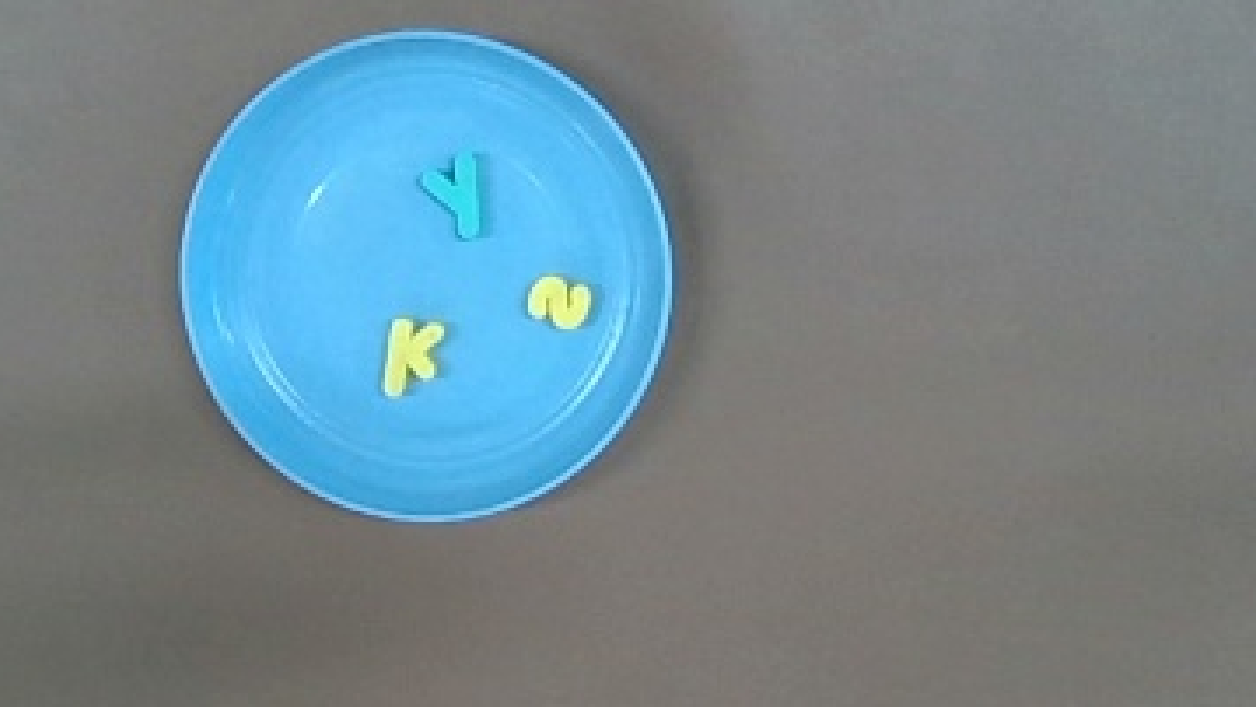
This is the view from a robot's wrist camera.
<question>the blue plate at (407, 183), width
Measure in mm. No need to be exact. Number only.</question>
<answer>196</answer>
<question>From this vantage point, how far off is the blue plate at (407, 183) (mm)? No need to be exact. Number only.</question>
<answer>558</answer>
